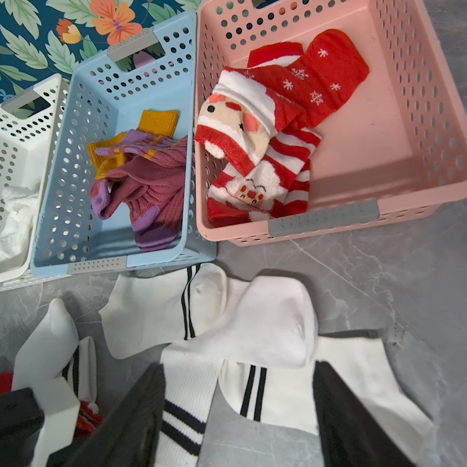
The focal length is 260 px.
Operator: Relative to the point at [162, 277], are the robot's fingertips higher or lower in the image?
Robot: lower
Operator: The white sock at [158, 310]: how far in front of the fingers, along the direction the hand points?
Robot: roughly 17.9 cm
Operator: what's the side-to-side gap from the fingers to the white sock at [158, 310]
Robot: left by 9.0 cm
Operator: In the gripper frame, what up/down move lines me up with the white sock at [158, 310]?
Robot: down by 13.8 cm
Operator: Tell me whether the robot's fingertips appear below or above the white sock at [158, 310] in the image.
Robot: below
